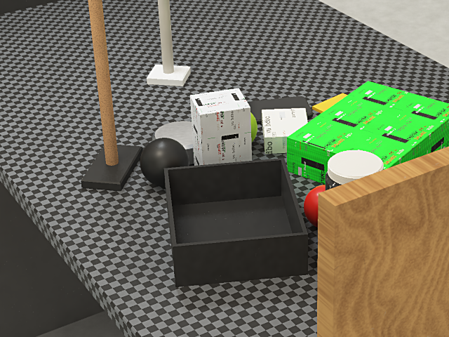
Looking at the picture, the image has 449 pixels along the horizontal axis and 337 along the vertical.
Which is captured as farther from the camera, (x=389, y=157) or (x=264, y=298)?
(x=389, y=157)

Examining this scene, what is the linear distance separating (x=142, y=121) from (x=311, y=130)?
1.005 feet

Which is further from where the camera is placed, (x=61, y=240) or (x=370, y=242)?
(x=61, y=240)

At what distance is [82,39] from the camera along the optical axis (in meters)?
1.953

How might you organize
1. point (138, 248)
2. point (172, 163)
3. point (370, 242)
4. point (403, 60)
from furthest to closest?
1. point (403, 60)
2. point (172, 163)
3. point (138, 248)
4. point (370, 242)

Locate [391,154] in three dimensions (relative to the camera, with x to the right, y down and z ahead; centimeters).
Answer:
(22.9, -2.0, 142.5)

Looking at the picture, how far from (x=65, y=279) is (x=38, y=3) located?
68.2 cm

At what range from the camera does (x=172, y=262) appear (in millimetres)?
1323

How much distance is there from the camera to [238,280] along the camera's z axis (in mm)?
1284

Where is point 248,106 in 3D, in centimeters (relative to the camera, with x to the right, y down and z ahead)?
(3.2, -8.5, 142.3)

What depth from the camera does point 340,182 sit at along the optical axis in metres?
1.235

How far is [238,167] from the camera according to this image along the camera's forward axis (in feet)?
4.643

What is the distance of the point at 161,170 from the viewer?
144.1cm

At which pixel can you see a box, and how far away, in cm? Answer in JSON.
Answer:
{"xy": [280, 127], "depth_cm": 156.3}

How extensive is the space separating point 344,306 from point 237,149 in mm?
707

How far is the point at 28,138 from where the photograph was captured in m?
1.624

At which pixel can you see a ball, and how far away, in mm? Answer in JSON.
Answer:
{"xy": [162, 159], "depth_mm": 1439}

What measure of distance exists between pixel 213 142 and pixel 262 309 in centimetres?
29.0

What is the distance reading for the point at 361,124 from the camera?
1.501 m
